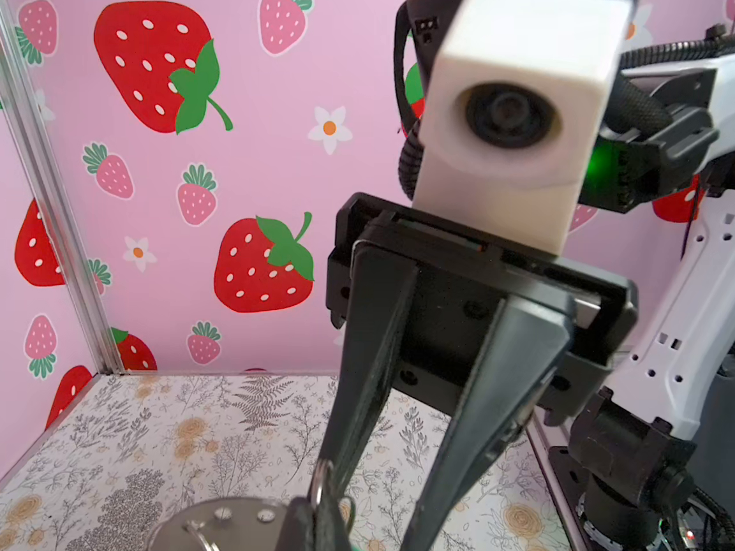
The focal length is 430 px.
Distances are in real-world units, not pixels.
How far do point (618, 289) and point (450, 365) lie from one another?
60 mm

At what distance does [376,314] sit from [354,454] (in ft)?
0.13

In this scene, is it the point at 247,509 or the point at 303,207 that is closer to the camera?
the point at 247,509

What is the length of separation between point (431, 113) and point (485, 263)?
0.06m

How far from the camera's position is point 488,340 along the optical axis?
132 mm

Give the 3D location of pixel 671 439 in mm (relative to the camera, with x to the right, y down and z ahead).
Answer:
(246, 126, 388)

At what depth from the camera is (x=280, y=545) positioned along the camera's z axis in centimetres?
7.6

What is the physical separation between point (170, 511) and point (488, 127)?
56.8cm

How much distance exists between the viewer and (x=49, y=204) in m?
0.65

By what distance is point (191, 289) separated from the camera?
2.399 feet

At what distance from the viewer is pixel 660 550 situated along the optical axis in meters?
0.46

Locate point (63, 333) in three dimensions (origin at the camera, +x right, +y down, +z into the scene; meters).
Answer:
(-0.538, 0.095, 0.694)

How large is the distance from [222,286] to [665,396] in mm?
607

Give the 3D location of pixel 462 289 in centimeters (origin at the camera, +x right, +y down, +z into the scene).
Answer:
(3.0, 0.4, 14.5)

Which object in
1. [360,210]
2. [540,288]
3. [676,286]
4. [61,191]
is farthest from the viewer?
[61,191]

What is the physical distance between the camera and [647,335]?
1.376 ft

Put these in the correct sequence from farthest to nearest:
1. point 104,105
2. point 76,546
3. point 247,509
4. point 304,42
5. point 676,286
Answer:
point 104,105, point 304,42, point 76,546, point 676,286, point 247,509

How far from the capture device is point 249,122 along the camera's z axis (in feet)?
2.01

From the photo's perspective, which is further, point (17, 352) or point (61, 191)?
point (61, 191)

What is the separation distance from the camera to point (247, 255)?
2.293 feet

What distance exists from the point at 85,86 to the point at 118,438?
0.50 m

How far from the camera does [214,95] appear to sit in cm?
59.9

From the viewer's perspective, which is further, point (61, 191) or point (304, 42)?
point (61, 191)
